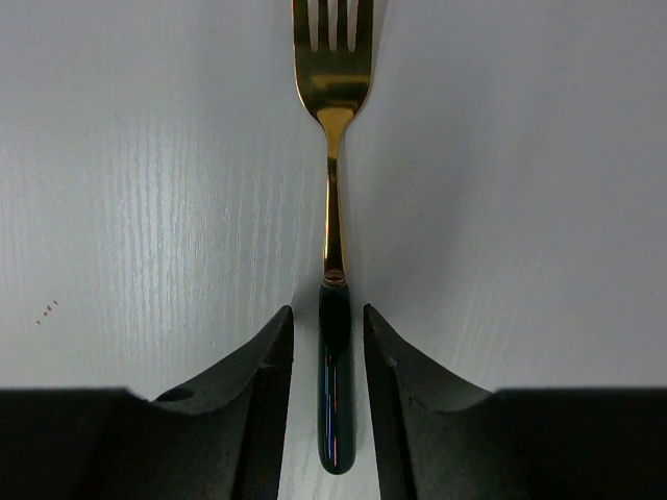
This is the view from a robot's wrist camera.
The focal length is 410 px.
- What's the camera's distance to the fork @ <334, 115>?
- approx. 12.8 cm
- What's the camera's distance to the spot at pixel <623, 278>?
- approx. 14.6 cm
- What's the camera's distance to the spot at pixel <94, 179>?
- approx. 13.8 cm
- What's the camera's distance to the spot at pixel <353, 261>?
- approx. 14.5 cm
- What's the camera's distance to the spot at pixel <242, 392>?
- approx. 7.5 cm
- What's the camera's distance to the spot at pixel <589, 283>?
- approx. 14.7 cm
